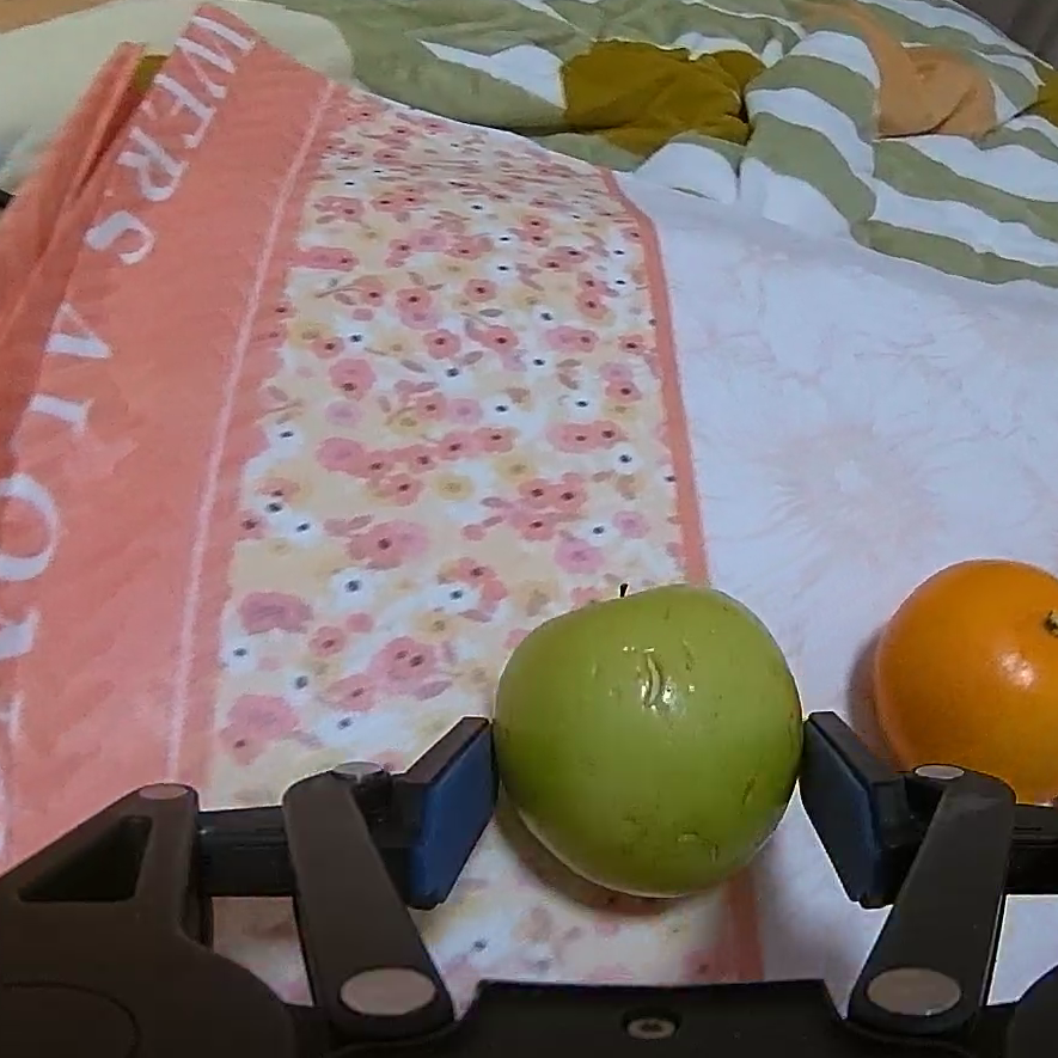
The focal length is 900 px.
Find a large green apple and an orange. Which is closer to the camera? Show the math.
Large green apple: at (648, 722), depth ~ 13.3 cm
Orange: at (994, 673), depth ~ 17.4 cm
Depths: 13.3 < 17.4
Closer to the camera: large green apple
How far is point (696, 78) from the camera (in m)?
0.65
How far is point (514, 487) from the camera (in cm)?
20.9
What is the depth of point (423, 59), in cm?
56.8
